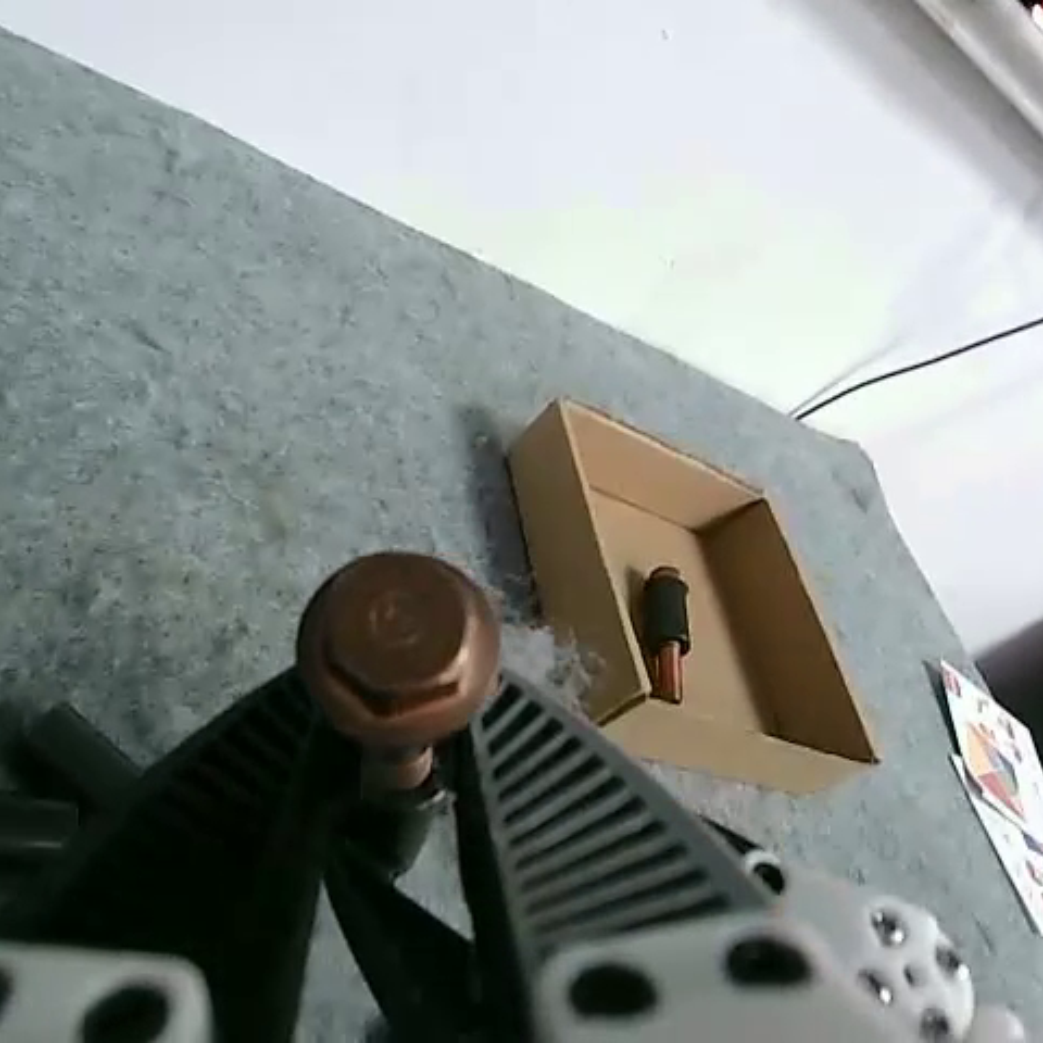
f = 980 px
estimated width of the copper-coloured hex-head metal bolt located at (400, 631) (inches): 0.8
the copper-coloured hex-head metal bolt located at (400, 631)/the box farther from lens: box
